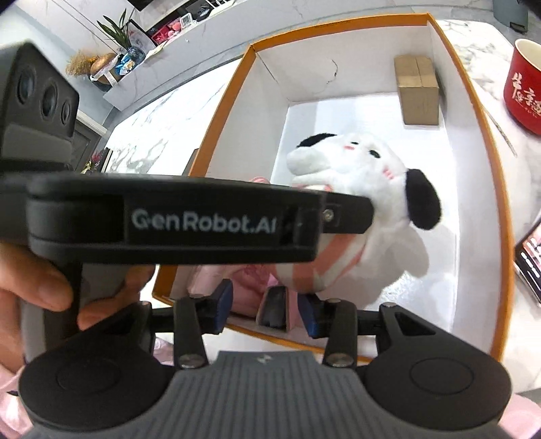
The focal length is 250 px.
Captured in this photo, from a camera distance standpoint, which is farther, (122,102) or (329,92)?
(122,102)

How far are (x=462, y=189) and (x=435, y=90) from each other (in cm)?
10.1

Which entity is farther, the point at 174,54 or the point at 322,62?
the point at 174,54

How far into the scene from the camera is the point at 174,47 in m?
1.380

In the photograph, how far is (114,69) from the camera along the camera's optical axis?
5.348ft

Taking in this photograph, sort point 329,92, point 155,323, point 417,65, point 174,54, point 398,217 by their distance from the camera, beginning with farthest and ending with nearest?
point 174,54
point 329,92
point 417,65
point 398,217
point 155,323

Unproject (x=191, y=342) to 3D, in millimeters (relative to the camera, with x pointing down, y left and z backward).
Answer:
(33, 22, -64)

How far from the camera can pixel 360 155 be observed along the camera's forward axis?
13.3 centimetres

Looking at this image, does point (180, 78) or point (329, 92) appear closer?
point (329, 92)

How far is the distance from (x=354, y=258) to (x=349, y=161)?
53 mm

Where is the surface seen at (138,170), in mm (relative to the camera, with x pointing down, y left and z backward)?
(-125, 293, -509)

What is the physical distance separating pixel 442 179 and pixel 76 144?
2.871 metres

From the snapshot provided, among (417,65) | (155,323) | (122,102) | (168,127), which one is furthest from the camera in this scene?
(122,102)

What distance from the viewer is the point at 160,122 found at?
0.551 metres

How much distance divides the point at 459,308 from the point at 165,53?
2.056 metres

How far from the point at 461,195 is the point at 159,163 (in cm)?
49.6

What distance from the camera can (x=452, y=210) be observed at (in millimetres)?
194

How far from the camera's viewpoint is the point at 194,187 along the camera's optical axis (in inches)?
2.42

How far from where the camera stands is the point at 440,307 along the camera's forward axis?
0.569ft

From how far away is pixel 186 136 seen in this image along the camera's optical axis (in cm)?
45.0

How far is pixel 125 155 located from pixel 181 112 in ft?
0.694

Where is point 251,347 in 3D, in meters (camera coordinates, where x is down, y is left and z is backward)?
(0.124, 0.017, -0.238)

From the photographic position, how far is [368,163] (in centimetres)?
13.1
